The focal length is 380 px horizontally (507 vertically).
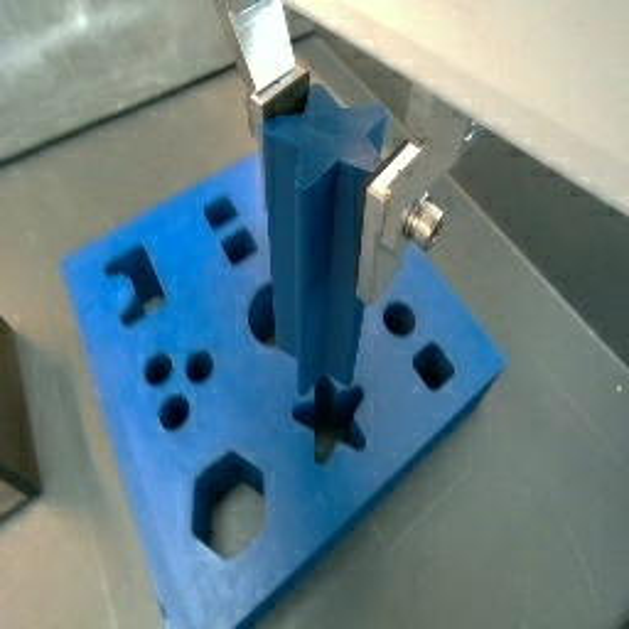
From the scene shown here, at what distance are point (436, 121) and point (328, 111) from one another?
44mm

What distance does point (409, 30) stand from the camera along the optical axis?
8.1 centimetres

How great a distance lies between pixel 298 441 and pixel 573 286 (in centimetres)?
27.1

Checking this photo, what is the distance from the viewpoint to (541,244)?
34.7cm

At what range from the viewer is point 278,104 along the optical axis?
129 millimetres

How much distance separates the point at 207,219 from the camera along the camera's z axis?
31.6 cm

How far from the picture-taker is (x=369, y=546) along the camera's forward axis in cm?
24.9

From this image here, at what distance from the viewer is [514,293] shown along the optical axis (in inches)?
13.32

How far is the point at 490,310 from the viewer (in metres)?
0.331

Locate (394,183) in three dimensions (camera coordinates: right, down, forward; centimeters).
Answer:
(2.4, -2.7, 10.4)

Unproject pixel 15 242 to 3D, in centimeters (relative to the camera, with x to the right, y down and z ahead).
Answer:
(-27.9, -5.2, 36.3)

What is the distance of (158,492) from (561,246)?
349 millimetres

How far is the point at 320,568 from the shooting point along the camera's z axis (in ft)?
0.797

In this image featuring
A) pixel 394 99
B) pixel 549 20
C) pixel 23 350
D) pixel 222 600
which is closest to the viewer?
pixel 549 20

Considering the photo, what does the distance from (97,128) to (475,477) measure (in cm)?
46.8

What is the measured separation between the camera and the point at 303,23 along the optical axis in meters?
0.520

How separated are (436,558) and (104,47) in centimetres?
50.2

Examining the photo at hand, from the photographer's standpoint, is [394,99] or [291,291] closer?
[291,291]

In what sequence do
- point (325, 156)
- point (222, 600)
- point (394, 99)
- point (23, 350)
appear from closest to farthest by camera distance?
point (325, 156) < point (222, 600) < point (23, 350) < point (394, 99)

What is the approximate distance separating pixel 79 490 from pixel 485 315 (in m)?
0.331

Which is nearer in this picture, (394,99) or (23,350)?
(23,350)

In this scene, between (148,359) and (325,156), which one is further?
(148,359)

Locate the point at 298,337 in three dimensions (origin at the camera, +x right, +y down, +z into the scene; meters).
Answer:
(-0.003, 0.007, 0.148)
